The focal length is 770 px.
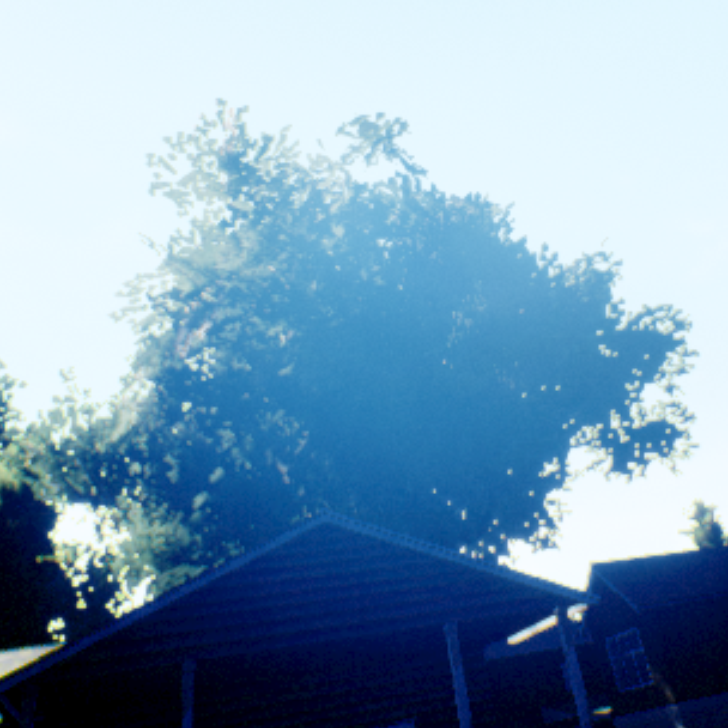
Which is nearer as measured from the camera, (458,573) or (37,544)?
(458,573)

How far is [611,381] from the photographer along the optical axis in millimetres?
40597

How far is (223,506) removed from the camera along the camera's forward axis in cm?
2911

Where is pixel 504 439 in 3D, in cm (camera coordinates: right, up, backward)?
(699, -343, -3827)

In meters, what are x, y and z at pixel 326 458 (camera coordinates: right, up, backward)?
(-1.33, -3.62, -33.57)

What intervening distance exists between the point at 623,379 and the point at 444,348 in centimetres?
1016

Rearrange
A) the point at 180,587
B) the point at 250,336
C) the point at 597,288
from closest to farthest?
1. the point at 180,587
2. the point at 250,336
3. the point at 597,288

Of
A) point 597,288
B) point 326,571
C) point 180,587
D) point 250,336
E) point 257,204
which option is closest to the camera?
point 180,587

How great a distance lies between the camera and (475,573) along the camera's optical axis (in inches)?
677

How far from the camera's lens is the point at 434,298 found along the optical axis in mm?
34533

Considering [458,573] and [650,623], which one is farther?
[650,623]

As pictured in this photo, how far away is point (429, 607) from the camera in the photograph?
16.7 m

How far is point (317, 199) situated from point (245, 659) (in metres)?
21.0

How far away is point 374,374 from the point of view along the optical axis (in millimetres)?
33452

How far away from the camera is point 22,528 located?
58373 mm

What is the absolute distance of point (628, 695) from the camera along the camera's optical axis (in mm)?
35042

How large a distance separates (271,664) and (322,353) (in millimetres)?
17443

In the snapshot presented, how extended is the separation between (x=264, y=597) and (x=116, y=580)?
6110 centimetres

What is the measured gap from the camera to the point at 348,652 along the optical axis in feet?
59.2

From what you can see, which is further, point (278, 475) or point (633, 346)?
point (633, 346)

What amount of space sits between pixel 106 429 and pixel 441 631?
19.4 metres

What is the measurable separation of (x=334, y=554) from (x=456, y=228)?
2479cm

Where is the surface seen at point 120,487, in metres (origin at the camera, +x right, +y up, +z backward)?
(-9.52, -4.55, -33.72)
